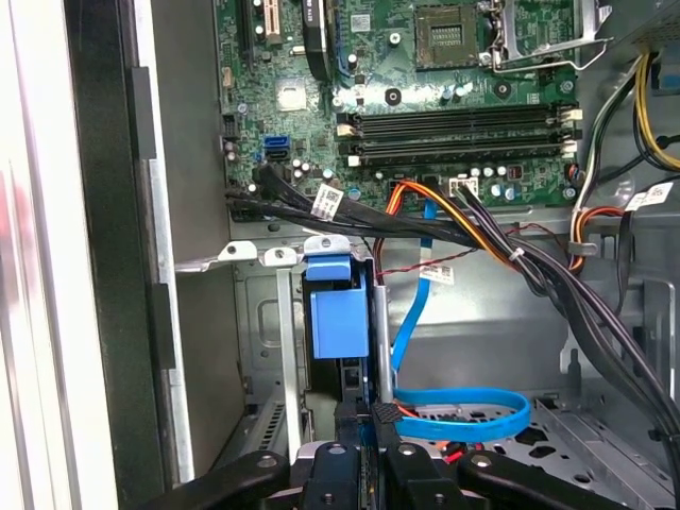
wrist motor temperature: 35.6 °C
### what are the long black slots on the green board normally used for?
They hold the computer's memory (RAM) modules.

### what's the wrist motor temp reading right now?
The wrist motor is reading 35.6 °C.

### distance the spot seen at (338,310) and the point at (268,448)
In centimeters, please. Round it.
13

### Work out how far the spot seen at (338,310) is from the camera's viewpoint. In centimeters, please. Round it.
16

### Is the point at (268,448) or is the point at (317,429) the farther one from the camera?
point at (268,448)

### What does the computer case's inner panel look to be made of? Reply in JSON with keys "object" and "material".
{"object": "case inner panel", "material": "metal"}

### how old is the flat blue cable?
I can't tell the cable's age from a photo.

### Report the point-to-point distance between the point at (317,429) and the point at (102,334). In centimeters, please. Round it.
9

